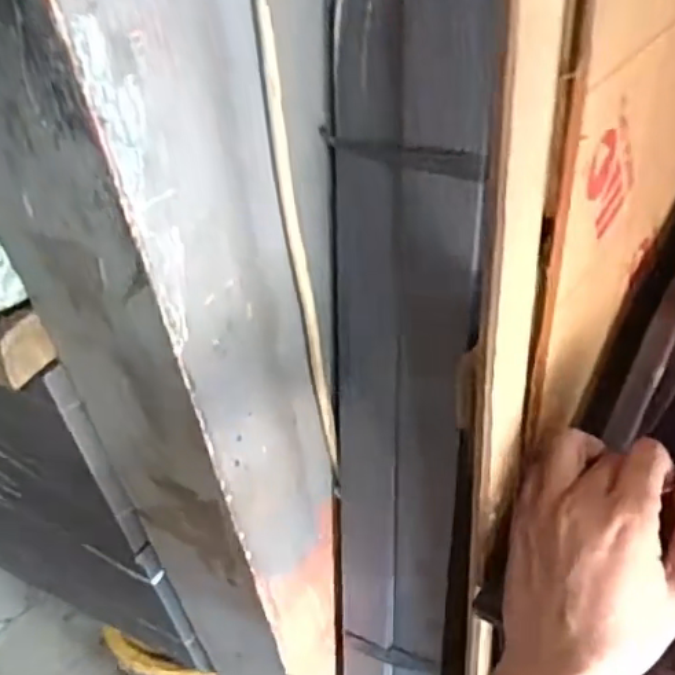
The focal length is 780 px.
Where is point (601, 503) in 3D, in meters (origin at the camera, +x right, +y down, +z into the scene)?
(0.131, 0.082, 0.367)

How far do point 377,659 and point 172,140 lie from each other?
47.6 cm

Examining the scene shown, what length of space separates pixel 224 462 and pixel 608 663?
0.258m

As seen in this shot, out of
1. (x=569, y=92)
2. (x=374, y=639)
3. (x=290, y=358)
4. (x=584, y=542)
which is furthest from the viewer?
(x=374, y=639)

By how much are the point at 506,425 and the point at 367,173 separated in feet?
0.564

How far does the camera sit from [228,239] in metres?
0.439

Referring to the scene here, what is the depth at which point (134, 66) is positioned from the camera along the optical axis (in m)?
0.364

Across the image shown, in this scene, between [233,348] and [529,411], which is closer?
[529,411]

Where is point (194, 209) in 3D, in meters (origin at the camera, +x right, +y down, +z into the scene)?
(-0.070, -0.060, 0.414)

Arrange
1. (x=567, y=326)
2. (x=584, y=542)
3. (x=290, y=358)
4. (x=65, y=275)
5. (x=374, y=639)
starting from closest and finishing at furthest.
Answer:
(x=584, y=542), (x=567, y=326), (x=65, y=275), (x=290, y=358), (x=374, y=639)

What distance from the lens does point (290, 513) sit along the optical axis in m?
0.570

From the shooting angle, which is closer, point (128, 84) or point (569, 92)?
point (569, 92)

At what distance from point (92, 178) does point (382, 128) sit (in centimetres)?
15.2

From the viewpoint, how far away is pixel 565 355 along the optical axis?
42.1 centimetres

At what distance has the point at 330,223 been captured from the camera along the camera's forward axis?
500mm

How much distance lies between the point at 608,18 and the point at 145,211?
215 mm

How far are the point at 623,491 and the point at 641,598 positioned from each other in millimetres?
54

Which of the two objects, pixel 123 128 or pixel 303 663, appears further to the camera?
pixel 303 663

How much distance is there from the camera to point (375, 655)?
2.152ft

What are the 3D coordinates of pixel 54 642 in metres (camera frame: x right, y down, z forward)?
(-0.479, 0.519, 1.284)

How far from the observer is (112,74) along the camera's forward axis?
1.165 feet

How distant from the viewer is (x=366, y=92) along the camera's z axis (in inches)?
17.40

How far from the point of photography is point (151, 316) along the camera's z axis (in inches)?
16.51
